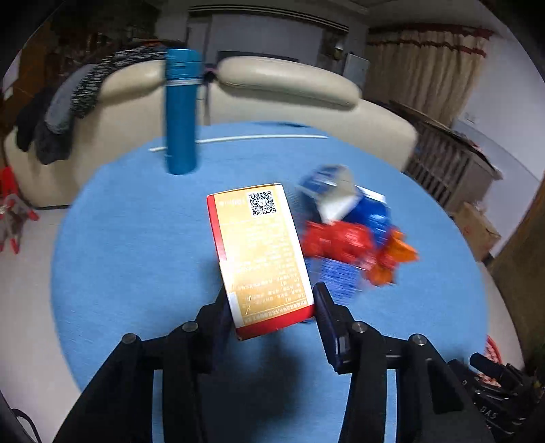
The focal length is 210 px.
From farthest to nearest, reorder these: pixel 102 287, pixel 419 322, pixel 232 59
1. pixel 232 59
2. pixel 419 322
3. pixel 102 287

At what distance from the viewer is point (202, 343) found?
2.71 inches

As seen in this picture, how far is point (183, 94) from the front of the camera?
0.814ft

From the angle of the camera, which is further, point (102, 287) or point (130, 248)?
point (130, 248)

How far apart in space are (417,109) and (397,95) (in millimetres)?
556

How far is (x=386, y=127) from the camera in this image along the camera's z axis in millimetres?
678

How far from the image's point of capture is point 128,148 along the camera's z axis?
25.60 inches

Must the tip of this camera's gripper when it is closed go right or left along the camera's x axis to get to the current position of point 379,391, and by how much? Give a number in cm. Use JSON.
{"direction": "right", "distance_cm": 3.1}

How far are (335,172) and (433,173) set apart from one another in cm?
206.8

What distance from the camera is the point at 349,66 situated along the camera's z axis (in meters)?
2.984

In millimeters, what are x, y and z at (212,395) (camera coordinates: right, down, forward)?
(-48, 129, 128)

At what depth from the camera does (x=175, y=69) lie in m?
0.213

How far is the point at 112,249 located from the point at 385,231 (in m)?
0.343

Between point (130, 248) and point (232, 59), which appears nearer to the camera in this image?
point (130, 248)

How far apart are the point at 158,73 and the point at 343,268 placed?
0.833 meters

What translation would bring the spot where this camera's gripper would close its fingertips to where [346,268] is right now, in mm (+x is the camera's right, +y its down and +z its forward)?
(78, 0, 78)

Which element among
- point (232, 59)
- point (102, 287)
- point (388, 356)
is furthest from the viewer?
point (232, 59)

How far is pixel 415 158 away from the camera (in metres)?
1.773

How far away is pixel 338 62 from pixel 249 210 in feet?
16.018

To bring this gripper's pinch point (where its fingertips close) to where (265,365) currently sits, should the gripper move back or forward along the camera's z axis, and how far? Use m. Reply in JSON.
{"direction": "forward", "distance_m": 0.024}

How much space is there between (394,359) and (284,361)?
123mm

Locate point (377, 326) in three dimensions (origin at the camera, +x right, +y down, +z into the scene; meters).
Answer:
(0.115, 0.100, 0.191)

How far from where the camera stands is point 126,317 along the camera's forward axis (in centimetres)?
15.7

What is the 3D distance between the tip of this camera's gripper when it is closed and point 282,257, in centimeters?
3.4

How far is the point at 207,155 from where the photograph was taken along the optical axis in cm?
41.8

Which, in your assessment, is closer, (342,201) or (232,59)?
(342,201)

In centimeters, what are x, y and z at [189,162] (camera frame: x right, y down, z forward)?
(-14.7, -13.0, 34.0)
